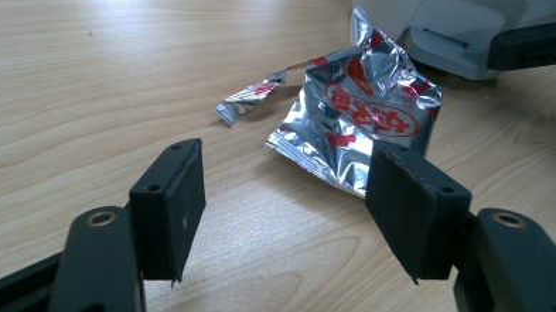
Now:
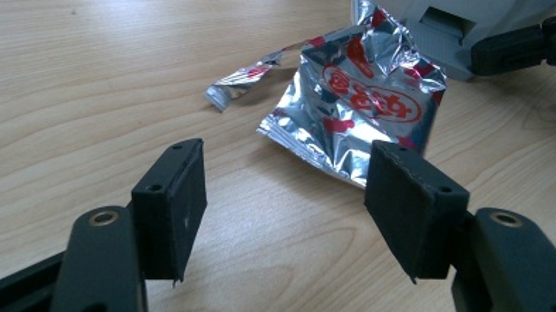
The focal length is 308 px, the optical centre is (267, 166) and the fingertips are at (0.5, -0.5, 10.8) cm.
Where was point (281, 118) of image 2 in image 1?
[287, 133]
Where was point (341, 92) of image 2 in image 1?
[343, 108]
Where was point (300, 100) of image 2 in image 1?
[305, 116]
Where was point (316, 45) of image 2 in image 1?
[319, 65]
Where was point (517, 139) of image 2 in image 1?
[510, 152]
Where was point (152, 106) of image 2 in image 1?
[165, 121]
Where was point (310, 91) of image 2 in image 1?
[314, 107]
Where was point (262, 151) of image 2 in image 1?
[269, 164]
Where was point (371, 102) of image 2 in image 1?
[371, 118]
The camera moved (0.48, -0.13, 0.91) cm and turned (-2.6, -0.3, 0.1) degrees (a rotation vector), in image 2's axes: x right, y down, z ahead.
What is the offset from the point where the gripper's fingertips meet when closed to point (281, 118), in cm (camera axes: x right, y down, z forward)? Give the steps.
Same point in image 1: (287, 133)
Lens distortion: small
Corrected for the turn = (287, 133) rotated by (2.6, 0.3, -0.1) degrees = (289, 119)
Shift in x = 289 - 281 = 8 px, too small to triangulate
Estimated depth ≈ 15.7 cm
Right of the camera = (x - centre x) * depth / focal length = (281 - 267) * 15.7 / 308 = 0.7 cm
Down from the camera = (y - centre y) * depth / focal length = (118 - 166) * 15.7 / 308 = -2.4 cm
Offset = (right, down, depth) - fingertips = (0.7, -2.4, 15.7) - (0.5, -0.5, 10.8) = (0.2, -1.9, 4.9) cm
Is that point where the fingertips would close? no
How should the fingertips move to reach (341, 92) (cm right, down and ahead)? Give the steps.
Same point in image 1: (343, 108)
Lens distortion: small
Corrected for the turn = (343, 108) rotated by (2.6, 0.3, -0.1) degrees = (345, 93)
Shift in x = 345 - 341 = 4 px, too small to triangulate
Estimated depth ≈ 18.5 cm
Right of the camera = (x - centre x) * depth / focal length = (341 - 267) * 18.5 / 308 = 4.4 cm
Down from the camera = (y - centre y) * depth / focal length = (92 - 166) * 18.5 / 308 = -4.4 cm
Offset = (right, down, depth) - fingertips = (4.4, -4.4, 18.5) - (0.5, -0.5, 10.8) = (3.9, -3.9, 7.7) cm
Is that point where the fingertips would close? no
